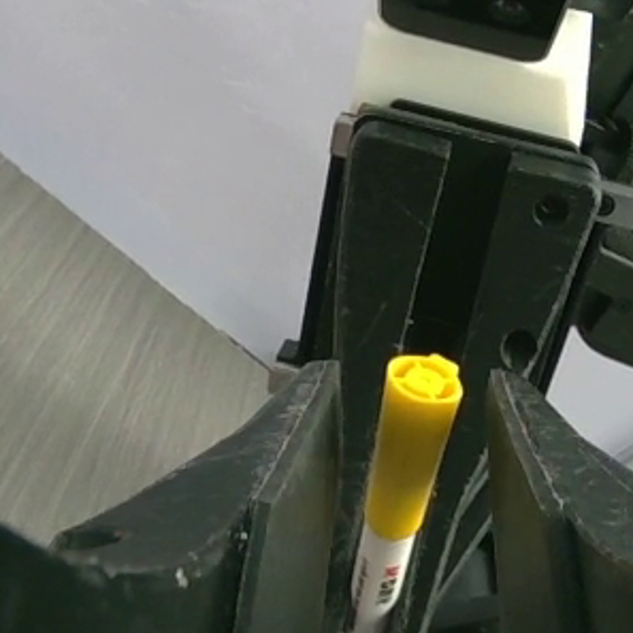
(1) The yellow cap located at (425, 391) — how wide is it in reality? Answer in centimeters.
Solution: about 1.1 cm
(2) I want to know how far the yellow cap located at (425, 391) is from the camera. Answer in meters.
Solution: about 0.130 m
